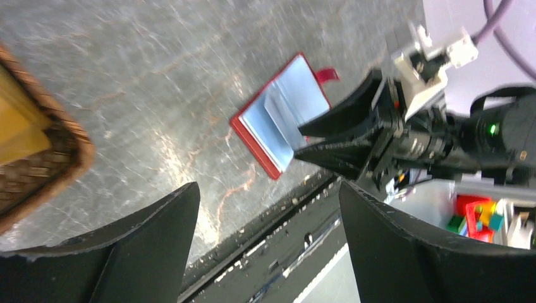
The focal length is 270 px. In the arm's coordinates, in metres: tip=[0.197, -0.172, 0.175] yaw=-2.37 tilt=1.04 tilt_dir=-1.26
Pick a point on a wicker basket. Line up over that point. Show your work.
Wicker basket: at (57, 158)
Going straight down, the gripper lands at: (170, 171)
Gap right in the picture ~ -0.092 m
Gap up in the picture ~ 0.014 m
Picture right, in the arm's axes = (cos(yaw), sin(yaw)) = (cos(-2.37), sin(-2.37)) = (-0.717, -0.697)
Picture up, in the arm's axes = (-sin(yaw), cos(yaw)) = (0.697, -0.717)
Move = gap right * picture right + gap up * picture up = -0.092 * (-0.717, -0.697) + 0.014 * (0.697, -0.717) = (0.076, 0.054) m
New position = tip + move = (0.197, -0.172) + (0.076, 0.054) = (0.273, -0.118) m
Length of the move = sqrt(0.076**2 + 0.054**2) = 0.093 m
Lined up already (within 0.02 m)? 0.093 >= 0.02, so no
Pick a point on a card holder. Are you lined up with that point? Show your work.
Card holder: at (279, 107)
Going straight down, the gripper lands at: (170, 171)
Gap right in the picture ~ 0.140 m
Gap up in the picture ~ 0.079 m
Picture right, in the arm's axes = (cos(yaw), sin(yaw)) = (cos(-2.37), sin(-2.37)) = (-0.717, -0.697)
Picture up, in the arm's axes = (-sin(yaw), cos(yaw)) = (0.697, -0.717)
Move = gap right * picture right + gap up * picture up = 0.140 * (-0.717, -0.697) + 0.079 * (0.697, -0.717) = (-0.045, -0.154) m
New position = tip + move = (0.197, -0.172) + (-0.045, -0.154) = (0.152, -0.326) m
Length of the move = sqrt((-0.045)**2 + (-0.154)**2) = 0.160 m
Lined up (within 0.02 m)? 0.160 >= 0.02, so no
